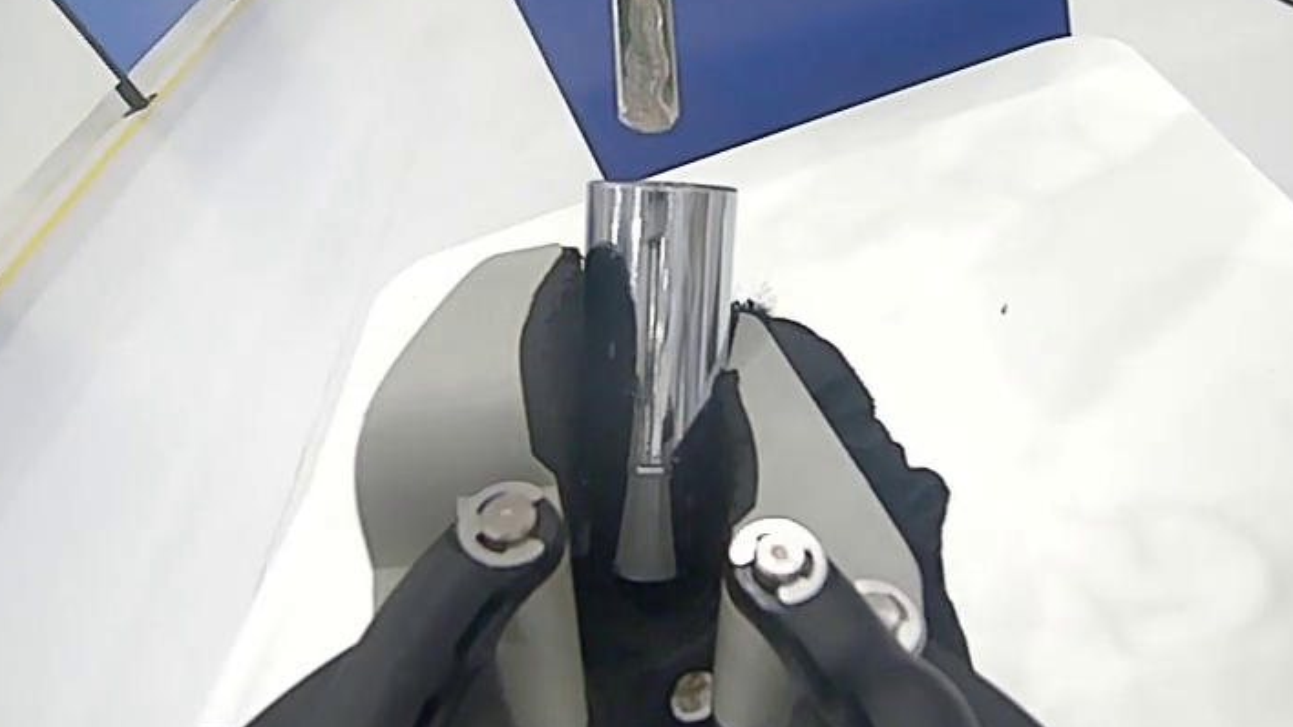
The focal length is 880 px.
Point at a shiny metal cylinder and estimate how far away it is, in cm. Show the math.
Pixel: (669, 242)
Endpoints: (661, 183), (661, 579)
Apparent size = 579 - 183 = 396 px
Real size: about 4.6 cm
Distance from the camera = focal length * real size / apparent size = 880 * 4.6 / 396 = 10.2 cm
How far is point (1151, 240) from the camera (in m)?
0.457
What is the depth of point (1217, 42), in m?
1.546
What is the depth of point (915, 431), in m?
0.430
